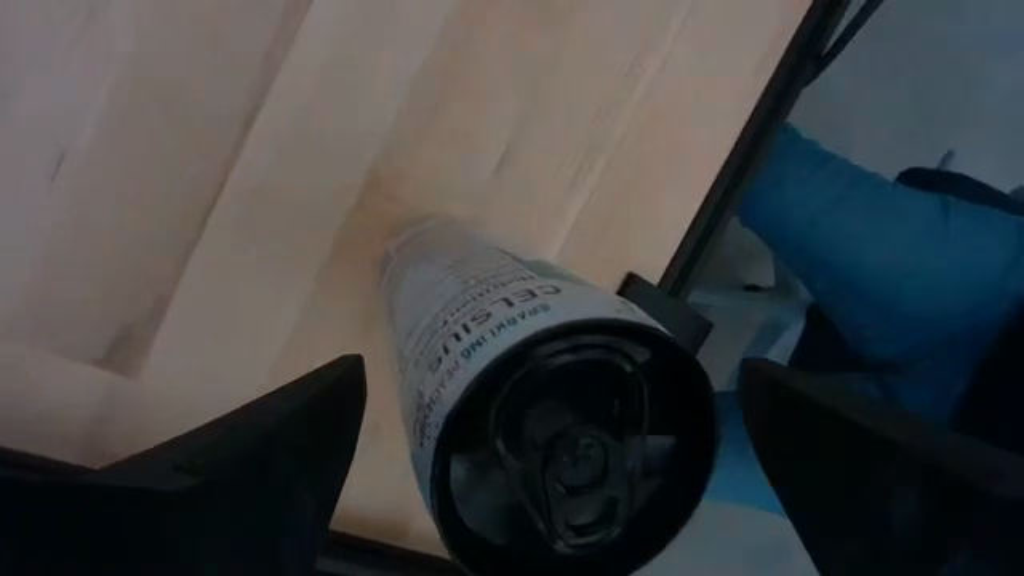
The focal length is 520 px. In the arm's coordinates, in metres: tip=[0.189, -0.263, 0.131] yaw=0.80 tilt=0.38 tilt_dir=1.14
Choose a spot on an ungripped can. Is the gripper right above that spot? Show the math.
Ungripped can: pixel (528, 402)
Going straight down, the gripper lands at: (563, 383)
Gap right in the picture ≈ -0.013 m
Gap up in the picture ≈ 0.004 m
Picture right, in the arm's axes = (cos(yaw), sin(yaw)) = (cos(0.80), sin(0.80)) = (0.697, 0.717)
Picture up, in the arm's axes = (-sin(yaw), cos(yaw)) = (-0.717, 0.697)
Move = gap right × picture right + gap up × picture up = -0.013 × (0.697, 0.717) + 0.004 × (-0.717, 0.697) = (-0.012, -0.007) m
New position = tip + move = (0.189, -0.263) + (-0.012, -0.007) = (0.177, -0.270) m
Distance to move = √((-0.012)² + (-0.007)²) = 0.014 m
Lined up (within 0.02 m)? 0.014 < 0.02, so yes
